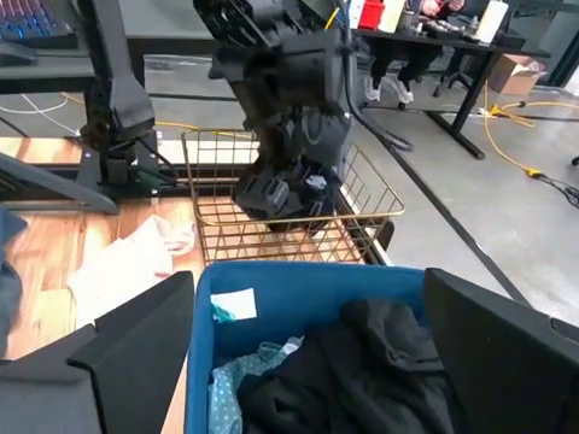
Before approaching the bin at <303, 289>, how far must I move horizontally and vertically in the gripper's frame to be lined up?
right by 1.7 centimetres, down by 16.4 centimetres
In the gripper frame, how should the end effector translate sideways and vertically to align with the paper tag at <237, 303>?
left by 5.3 centimetres, down by 17.1 centimetres
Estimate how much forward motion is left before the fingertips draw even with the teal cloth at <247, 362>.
approximately 24.1 centimetres
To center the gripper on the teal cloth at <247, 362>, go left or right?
left
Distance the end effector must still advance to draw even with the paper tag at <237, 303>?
approximately 25.4 centimetres
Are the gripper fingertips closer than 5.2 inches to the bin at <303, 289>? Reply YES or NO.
NO
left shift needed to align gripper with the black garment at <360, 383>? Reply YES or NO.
NO
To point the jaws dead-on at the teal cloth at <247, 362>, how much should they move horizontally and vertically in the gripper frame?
left by 4.3 centimetres, down by 23.7 centimetres
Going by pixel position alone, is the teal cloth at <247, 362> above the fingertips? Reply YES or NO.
NO
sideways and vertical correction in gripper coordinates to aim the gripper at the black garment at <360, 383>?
right by 6.1 centimetres, down by 19.8 centimetres
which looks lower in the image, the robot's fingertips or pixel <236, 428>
pixel <236, 428>
